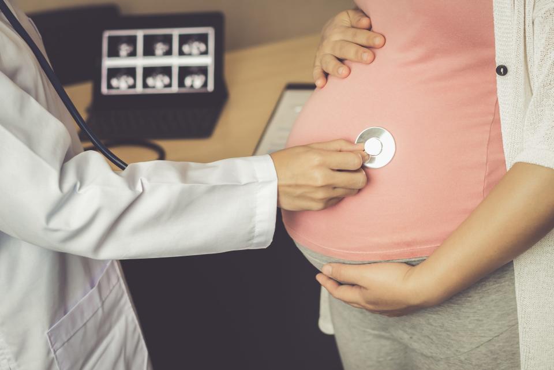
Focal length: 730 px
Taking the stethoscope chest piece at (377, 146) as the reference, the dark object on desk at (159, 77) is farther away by fifty-five centimetres.
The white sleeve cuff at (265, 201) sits eighty-seven centimetres from the camera.
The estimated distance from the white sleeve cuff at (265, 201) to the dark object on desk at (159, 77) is sixty-one centimetres.
